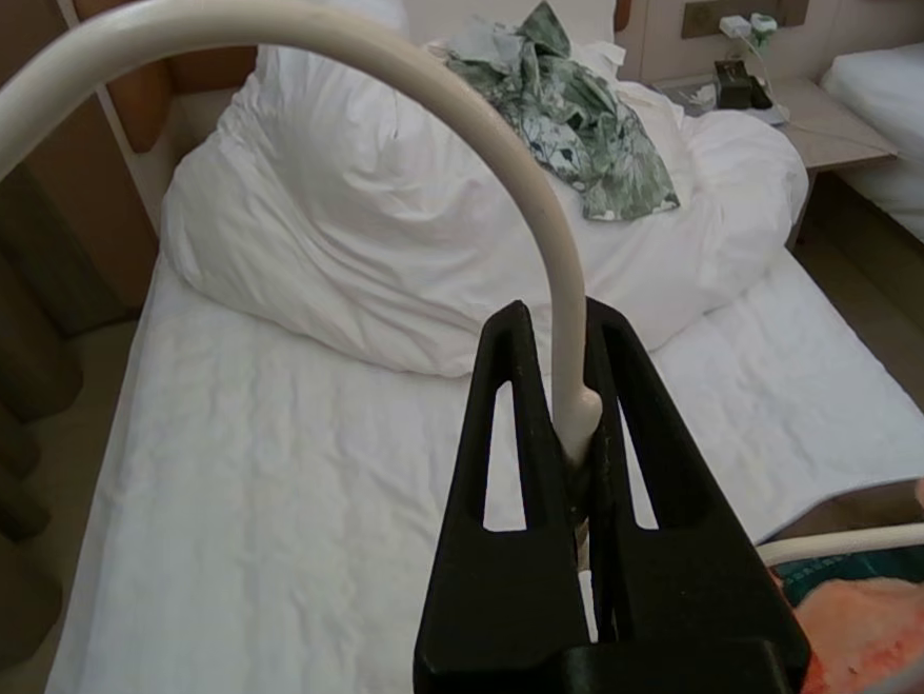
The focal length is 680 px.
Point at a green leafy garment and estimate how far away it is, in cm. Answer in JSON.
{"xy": [574, 114], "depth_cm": 96.5}
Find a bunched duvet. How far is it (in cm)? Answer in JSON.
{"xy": [368, 231], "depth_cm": 100.5}
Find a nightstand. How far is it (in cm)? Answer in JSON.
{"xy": [829, 131], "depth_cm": 174.6}
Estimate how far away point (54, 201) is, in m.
1.69
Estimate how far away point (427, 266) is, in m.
1.00
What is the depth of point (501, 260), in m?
0.99
